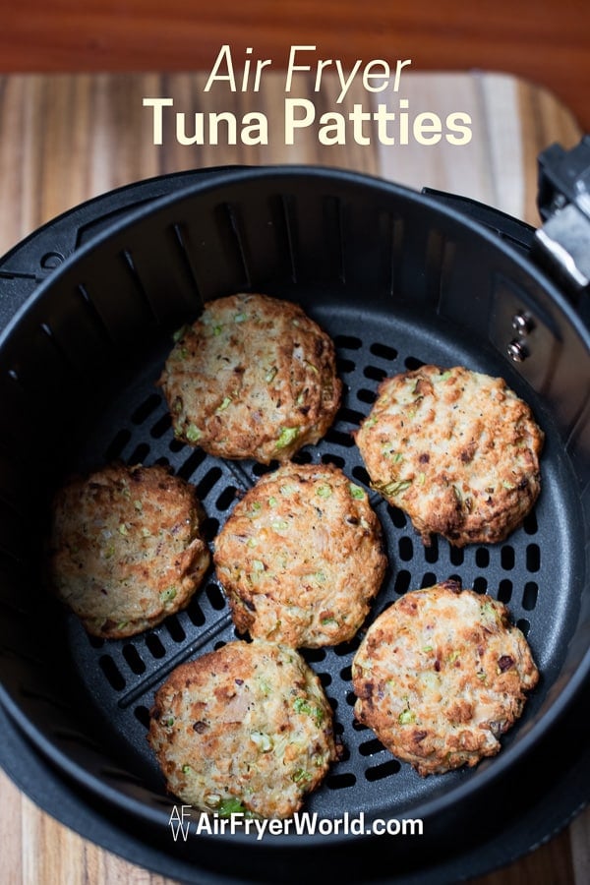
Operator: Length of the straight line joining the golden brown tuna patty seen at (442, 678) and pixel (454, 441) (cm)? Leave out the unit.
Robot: 8.9
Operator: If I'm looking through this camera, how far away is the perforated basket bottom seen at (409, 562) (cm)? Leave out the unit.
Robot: 55.8
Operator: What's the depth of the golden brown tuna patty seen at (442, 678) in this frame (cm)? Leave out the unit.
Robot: 52.7
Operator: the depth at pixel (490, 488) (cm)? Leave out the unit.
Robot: 54.1
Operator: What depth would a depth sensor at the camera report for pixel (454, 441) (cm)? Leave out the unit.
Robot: 54.6
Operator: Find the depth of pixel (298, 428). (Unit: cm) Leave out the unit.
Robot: 55.5
